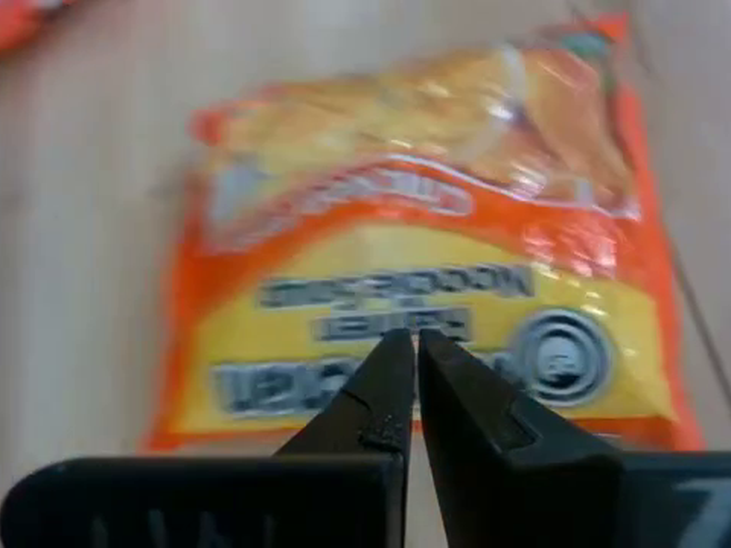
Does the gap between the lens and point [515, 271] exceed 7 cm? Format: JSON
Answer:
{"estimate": true}
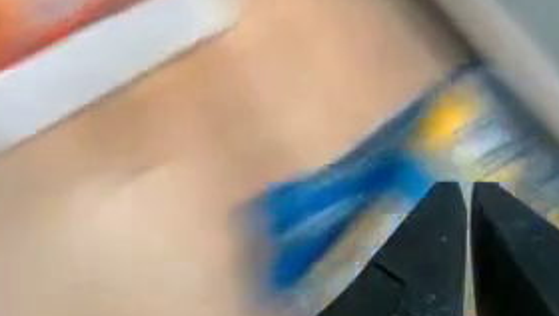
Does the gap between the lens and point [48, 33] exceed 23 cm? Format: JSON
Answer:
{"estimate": true}
